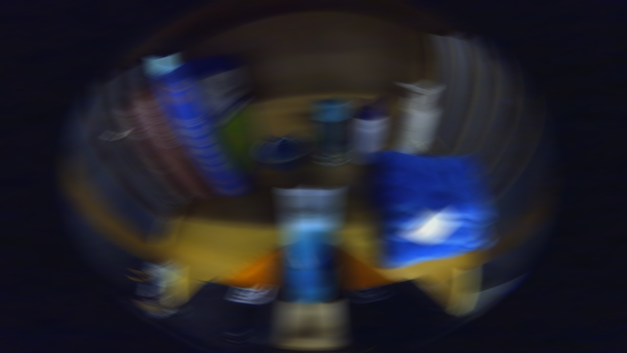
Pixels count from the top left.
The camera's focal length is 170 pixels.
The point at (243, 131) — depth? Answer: 303 millimetres or so.
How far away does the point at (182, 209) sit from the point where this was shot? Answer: Roughly 258 millimetres.
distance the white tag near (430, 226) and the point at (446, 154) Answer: I get 225 millimetres.
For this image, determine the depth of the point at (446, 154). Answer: That's 259 millimetres.
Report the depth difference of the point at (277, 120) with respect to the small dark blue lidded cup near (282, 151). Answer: The point at (277, 120) sits 70 millimetres further back.
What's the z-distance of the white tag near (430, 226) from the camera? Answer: 133 millimetres or so.
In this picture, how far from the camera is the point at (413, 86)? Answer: 190 millimetres, roughly.
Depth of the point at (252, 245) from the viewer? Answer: Approximately 209 millimetres.
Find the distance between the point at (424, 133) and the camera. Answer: That's 239 millimetres.
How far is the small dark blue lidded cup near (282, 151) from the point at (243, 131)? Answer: Estimated: 102 millimetres.
